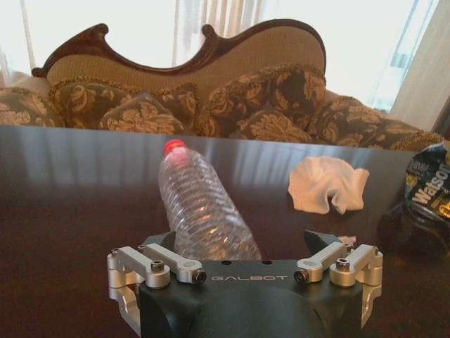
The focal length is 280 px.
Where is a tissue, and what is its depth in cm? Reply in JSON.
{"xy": [327, 184], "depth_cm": 36.9}
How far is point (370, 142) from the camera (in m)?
1.212
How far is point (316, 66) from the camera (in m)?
1.717
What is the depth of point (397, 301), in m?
0.251
